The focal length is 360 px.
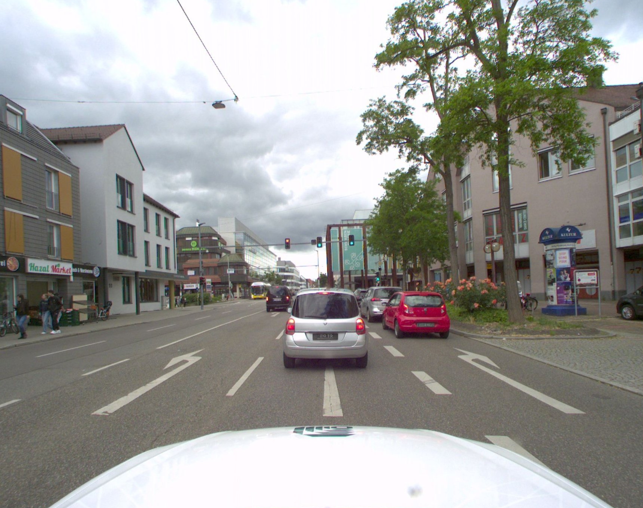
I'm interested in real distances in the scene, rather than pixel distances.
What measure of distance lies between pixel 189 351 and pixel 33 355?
14.7 ft

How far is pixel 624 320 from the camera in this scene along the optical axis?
13824 mm

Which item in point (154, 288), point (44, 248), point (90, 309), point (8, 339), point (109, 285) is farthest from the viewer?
point (154, 288)

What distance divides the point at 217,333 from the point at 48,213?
1262cm

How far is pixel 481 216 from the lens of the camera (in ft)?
97.7

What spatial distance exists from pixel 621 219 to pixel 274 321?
22.1m

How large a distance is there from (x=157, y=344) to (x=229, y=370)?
184 inches

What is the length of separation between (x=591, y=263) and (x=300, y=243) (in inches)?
917

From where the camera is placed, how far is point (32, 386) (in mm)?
5809

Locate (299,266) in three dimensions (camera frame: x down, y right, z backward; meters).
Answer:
(2.34, -4.00, -65.43)

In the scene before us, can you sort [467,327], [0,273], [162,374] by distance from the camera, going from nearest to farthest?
1. [162,374]
2. [467,327]
3. [0,273]

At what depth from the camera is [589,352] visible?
26.5ft

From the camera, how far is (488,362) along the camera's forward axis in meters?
7.29

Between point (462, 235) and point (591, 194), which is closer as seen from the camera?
point (591, 194)

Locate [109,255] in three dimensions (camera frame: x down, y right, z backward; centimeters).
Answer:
(16, -1395, -2385)

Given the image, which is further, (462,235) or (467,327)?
(462,235)

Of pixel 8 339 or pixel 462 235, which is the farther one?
pixel 462 235

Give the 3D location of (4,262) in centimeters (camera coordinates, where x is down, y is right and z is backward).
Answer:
(42, -1374, -1563)

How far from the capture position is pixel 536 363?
717 cm

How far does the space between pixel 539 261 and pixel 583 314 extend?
1073 centimetres

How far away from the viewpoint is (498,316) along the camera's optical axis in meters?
13.9

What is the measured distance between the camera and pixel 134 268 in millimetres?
26965

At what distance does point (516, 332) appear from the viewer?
10.6m
